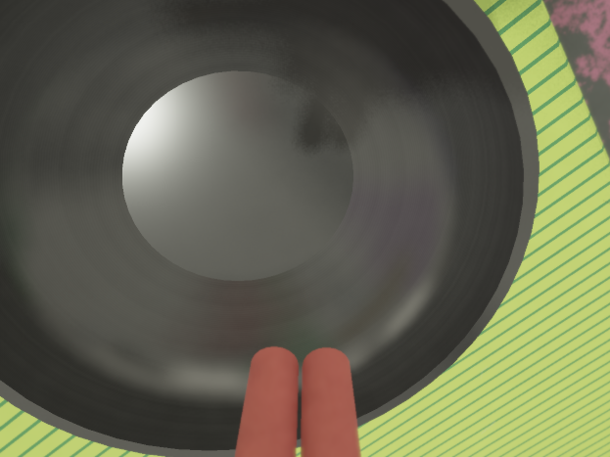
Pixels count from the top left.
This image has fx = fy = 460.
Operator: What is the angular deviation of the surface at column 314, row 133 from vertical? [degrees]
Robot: 90 degrees.
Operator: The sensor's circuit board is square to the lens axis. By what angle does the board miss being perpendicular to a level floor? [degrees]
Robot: 59 degrees.
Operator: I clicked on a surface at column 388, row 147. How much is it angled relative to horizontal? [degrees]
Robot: 32 degrees.
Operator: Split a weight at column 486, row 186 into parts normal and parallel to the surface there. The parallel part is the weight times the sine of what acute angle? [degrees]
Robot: 69 degrees.
